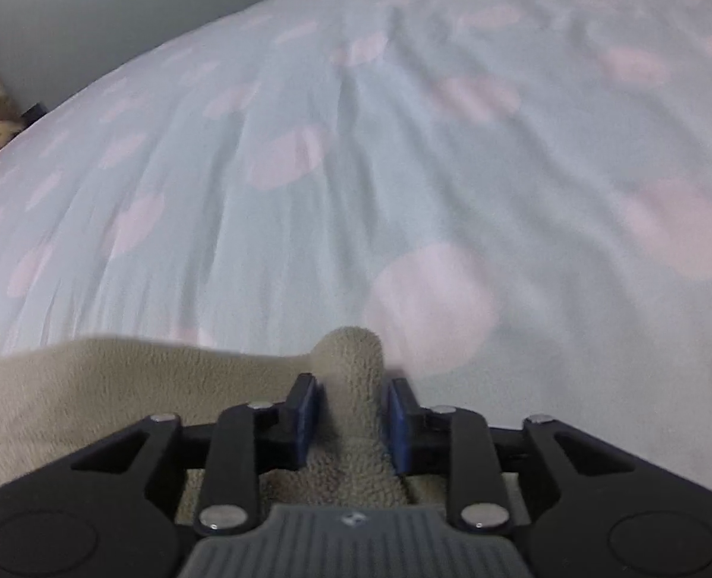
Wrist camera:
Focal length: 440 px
Which is farther out, pixel (417,379) or pixel (97,316)? Reply in plain English.
Looking at pixel (417,379) and pixel (97,316), the one further back is pixel (97,316).
Compute the norm of the vector from pixel (97,316) to pixel (136,26). Reply in plain English.
The direct distance between pixel (97,316) and pixel (136,26) works out to 1533 mm.
Pick the nearer of pixel (136,26) and pixel (585,414). Reply in plain English.
Checking pixel (136,26) against pixel (585,414), the one with less depth is pixel (585,414).
pixel (176,259) further from lens than pixel (339,277)
Write 1 for yes and 0 for no.
1
Tell me the distance from the viewpoint to pixel (656,169). Reply in plain English.
From the viewpoint of this photo, pixel (656,169) is 208 mm away.
